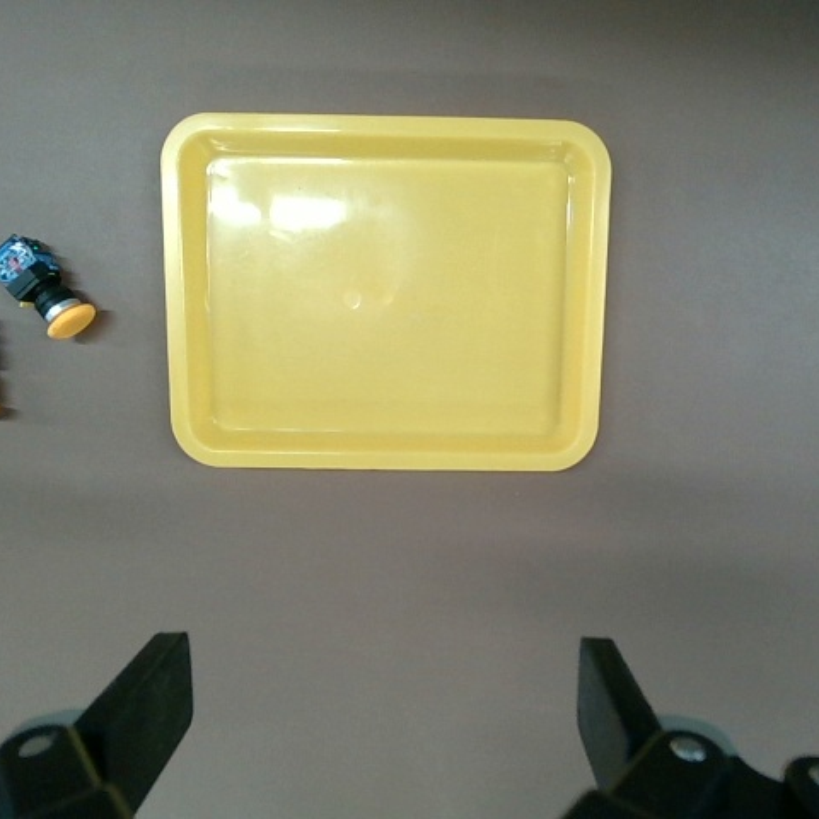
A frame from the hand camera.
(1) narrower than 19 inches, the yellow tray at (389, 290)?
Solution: yes
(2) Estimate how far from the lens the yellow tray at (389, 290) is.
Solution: Estimated at 528 millimeters.
